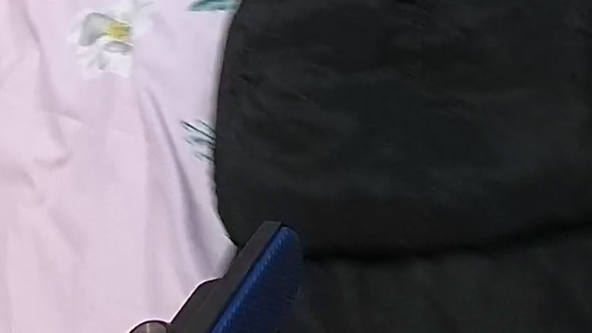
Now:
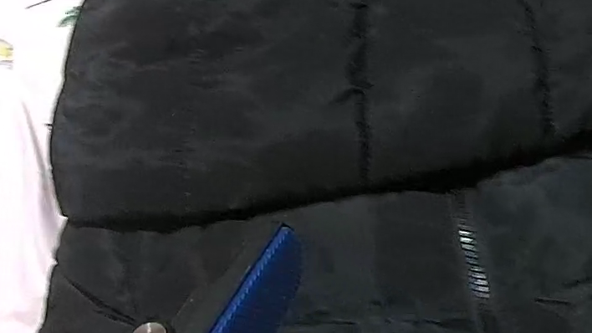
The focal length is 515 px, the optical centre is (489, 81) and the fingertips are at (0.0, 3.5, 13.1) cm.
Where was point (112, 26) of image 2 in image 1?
[305, 26]
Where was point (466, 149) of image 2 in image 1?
out of view
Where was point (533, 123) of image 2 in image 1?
out of view
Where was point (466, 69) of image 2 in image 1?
out of view
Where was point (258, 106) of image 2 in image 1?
[499, 133]
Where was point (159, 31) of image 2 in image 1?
[370, 38]
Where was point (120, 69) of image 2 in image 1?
[322, 78]
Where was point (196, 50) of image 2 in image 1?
[413, 64]
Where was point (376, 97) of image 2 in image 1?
out of view
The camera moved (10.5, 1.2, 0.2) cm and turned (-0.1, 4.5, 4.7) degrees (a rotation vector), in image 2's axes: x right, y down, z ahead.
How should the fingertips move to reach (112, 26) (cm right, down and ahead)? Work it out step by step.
Match in image 1: (305, 26)
Lens distortion: too large to triangulate
Estimated depth ≈ 24.5 cm
Right of the camera ≈ -22.4 cm
Down from the camera ≈ -3.3 cm
Offset = (right, down, depth) − fingertips = (-22.4, -3.3, 24.5) − (0.0, 3.5, 13.1) = (-22.4, -6.8, 11.4) cm
Between the fingers? no
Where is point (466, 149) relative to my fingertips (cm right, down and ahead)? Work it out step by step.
Match in image 1: out of view, so can't triangulate
Estimated depth ≈ 25.0 cm
Right of the camera = (x − centre x) × depth / focal length = (466 − 489) × 25.0 / 515 = -1.1 cm
Down from the camera = (y − centre y) × depth / focal length = (149 − 81) × 25.0 / 515 = 3.3 cm
Offset = (right, down, depth) − fingertips = (-1.1, 3.3, 25.0) − (0.0, 3.5, 13.1) = (-1.1, -0.2, 11.9) cm
Between the fingers? no
